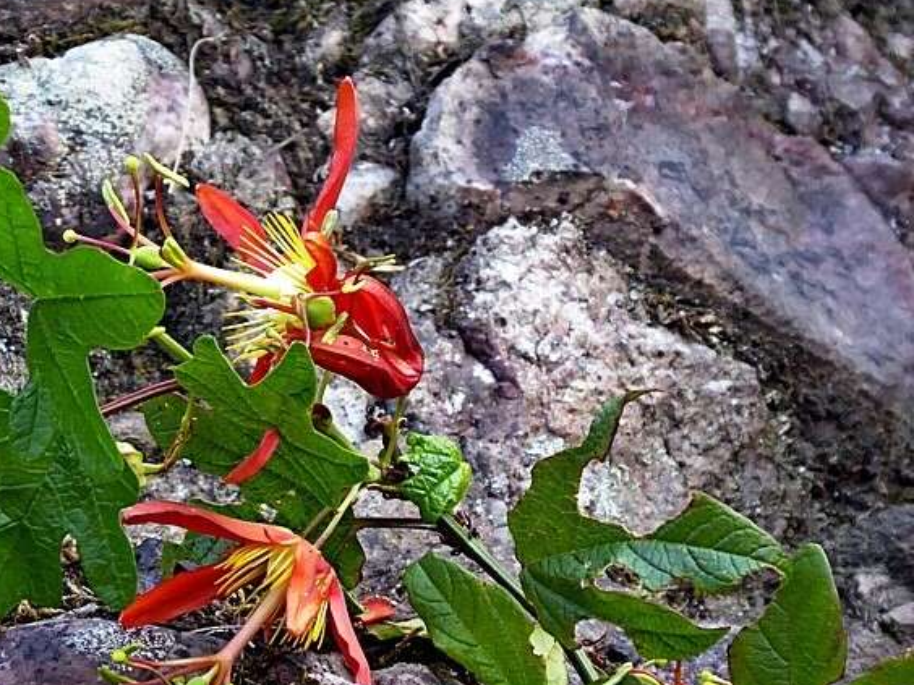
I need the length of the red petal at pixel (206,522). Answer in millimeters. Number only.
Answer:
39
How much distance lies between the red petal at pixel (206,522) and the green lobed leaf at pixel (38,449), point to point? Answer in millimeters. Number only.
Answer:
41
Compute the depth of the green lobed leaf at pixel (38,449) in camera coordinates. Answer in millimeters. Number only.
Answer:
532
